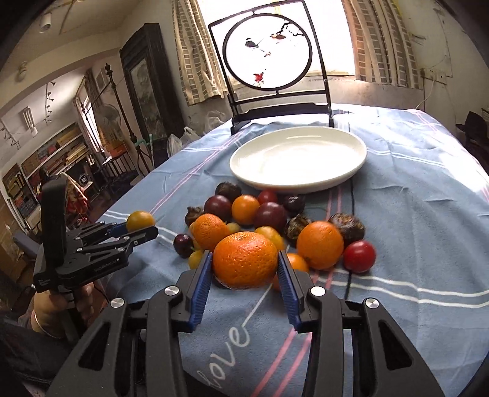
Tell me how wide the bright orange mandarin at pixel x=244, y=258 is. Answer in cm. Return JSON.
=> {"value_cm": 3.9}
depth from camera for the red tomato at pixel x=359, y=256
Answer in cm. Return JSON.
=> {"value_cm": 14.1}
